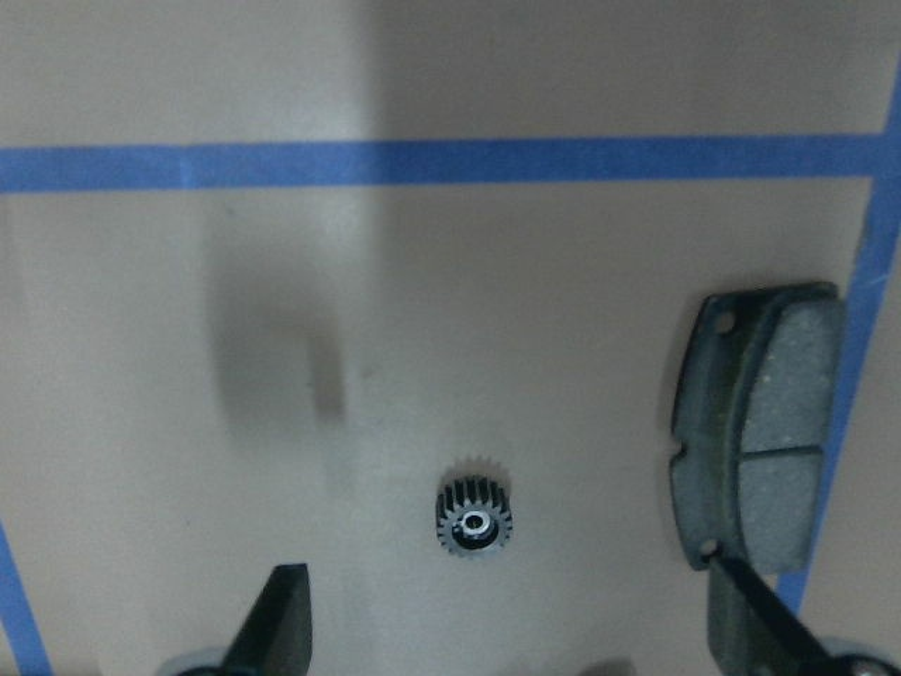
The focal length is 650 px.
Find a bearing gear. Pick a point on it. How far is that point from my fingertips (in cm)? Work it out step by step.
Where the fingertips would meet: at (504, 574), depth ≈ 16.0 cm
Bearing gear: at (473, 520), depth ≈ 18.8 cm
Forward = object depth − fingertip depth = 18.8 − 16.0 = 2.8 cm
Right of the fingertips ≈ -0.7 cm
Down from the fingertips ≈ -0.6 cm
Distance = √(forward² + right² + down²) = √(2.8² + (-0.7)² + (-0.6)²) = 2.9 cm
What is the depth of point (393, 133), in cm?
15.1
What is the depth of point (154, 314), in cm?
16.4
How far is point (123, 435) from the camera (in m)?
0.176
